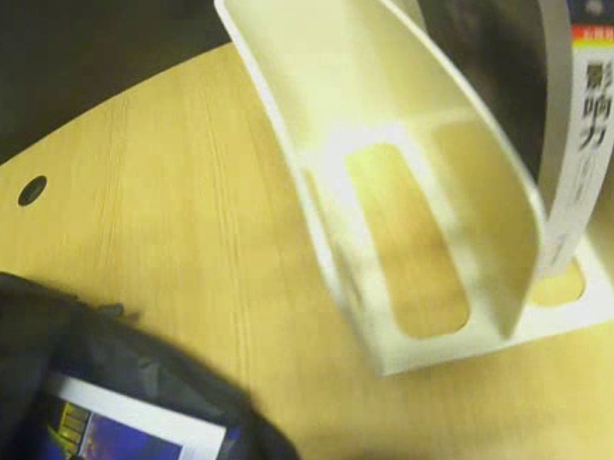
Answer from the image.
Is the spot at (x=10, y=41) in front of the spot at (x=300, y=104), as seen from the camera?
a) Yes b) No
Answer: b
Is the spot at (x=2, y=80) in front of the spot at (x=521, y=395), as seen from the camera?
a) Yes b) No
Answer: b
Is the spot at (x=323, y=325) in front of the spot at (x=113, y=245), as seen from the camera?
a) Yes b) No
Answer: a
